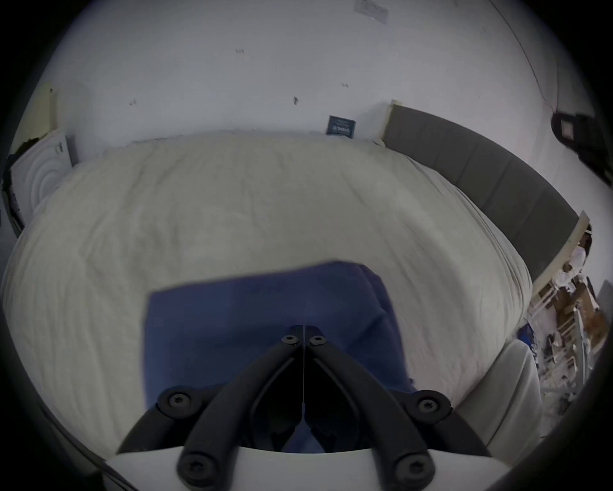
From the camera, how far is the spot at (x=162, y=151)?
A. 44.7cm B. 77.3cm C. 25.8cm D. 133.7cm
A
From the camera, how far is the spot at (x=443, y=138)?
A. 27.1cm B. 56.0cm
B
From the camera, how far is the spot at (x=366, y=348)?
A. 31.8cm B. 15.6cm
B
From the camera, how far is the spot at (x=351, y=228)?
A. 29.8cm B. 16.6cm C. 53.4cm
A
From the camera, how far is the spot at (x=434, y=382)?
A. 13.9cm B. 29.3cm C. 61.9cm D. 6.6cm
A
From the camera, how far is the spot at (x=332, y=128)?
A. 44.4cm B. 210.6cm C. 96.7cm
C
